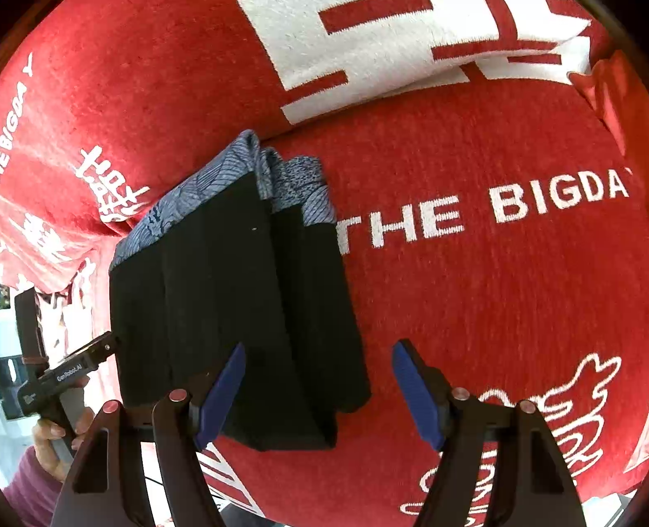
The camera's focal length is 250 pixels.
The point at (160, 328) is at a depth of 17.6 cm.
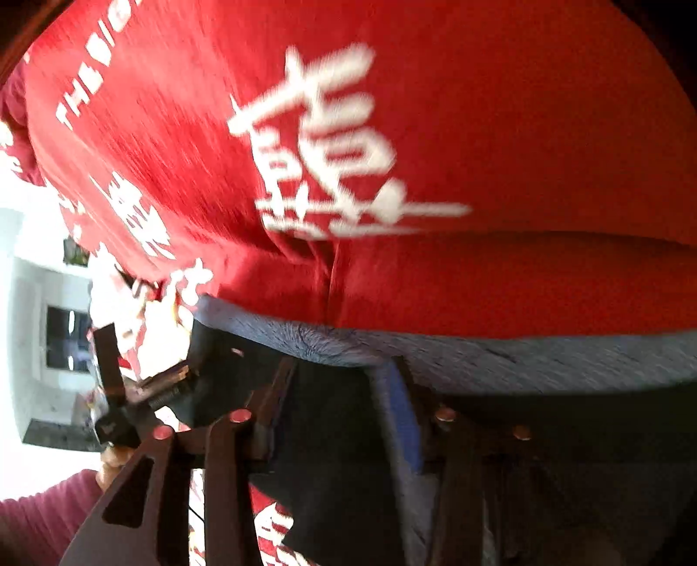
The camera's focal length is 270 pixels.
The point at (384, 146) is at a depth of 11.7 cm.
